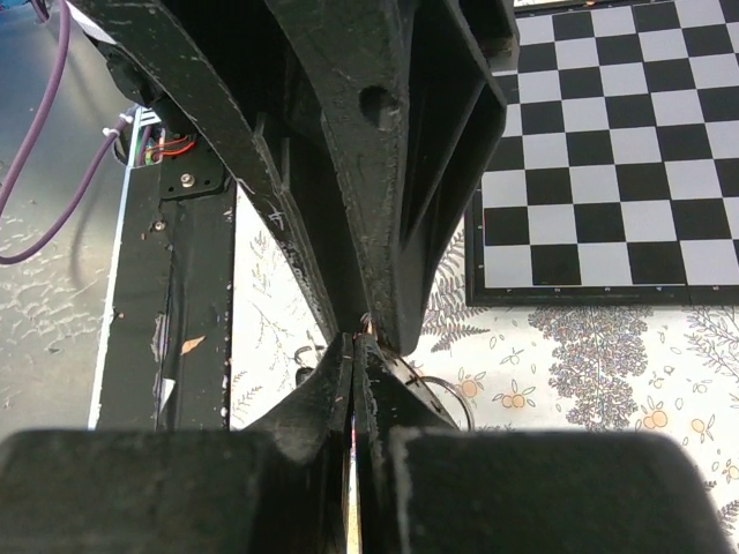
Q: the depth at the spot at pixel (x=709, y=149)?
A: About 405 millimeters
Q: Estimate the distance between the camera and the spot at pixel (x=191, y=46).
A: About 97 millimeters
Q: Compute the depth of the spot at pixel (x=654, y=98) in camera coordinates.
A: About 433 millimeters
